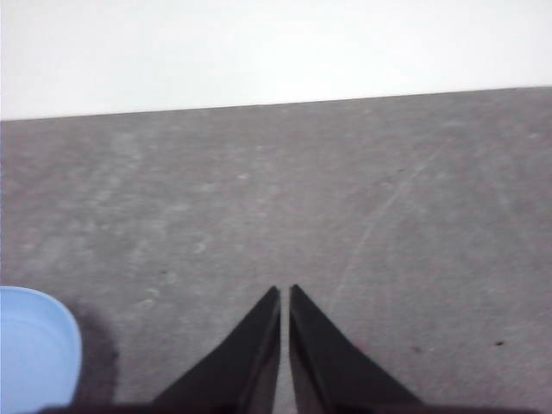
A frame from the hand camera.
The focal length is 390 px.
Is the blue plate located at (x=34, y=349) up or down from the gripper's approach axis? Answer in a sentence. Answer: For pointing at the blue plate located at (x=34, y=349), the required vertical shift in the gripper's own frame is down.
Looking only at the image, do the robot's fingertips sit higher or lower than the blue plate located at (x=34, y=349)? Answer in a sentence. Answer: In the image, the robot's fingertips appear higher than the blue plate located at (x=34, y=349).
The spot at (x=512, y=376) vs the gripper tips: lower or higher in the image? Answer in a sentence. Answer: In the image, the spot at (x=512, y=376) appears lower than the gripper tips.
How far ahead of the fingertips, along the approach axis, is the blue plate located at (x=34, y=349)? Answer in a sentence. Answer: The gripper's remaining advance to be level with the blue plate located at (x=34, y=349) is 10.4 centimetres.
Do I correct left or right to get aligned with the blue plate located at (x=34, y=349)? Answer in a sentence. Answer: With the gripper as reference, the blue plate located at (x=34, y=349) sits to the left.
